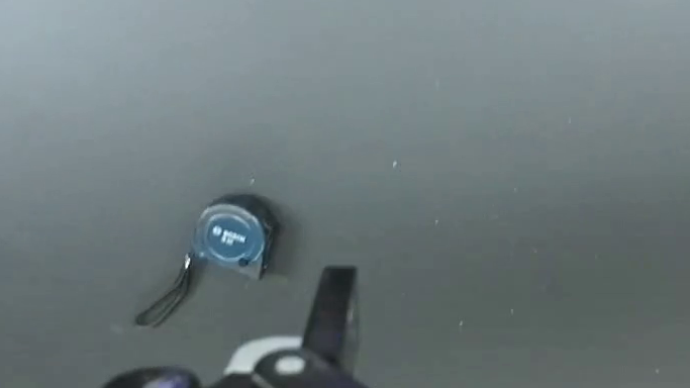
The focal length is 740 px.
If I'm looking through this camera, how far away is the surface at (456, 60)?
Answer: 0.583 m.
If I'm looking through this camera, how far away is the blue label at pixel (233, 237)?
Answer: 0.614 m.
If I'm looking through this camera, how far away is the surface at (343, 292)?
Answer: 0.145 m.
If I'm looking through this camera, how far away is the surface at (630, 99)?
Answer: 0.567 m.
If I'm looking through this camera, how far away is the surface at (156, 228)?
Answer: 0.659 m.
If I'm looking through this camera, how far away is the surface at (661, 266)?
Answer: 0.595 m.
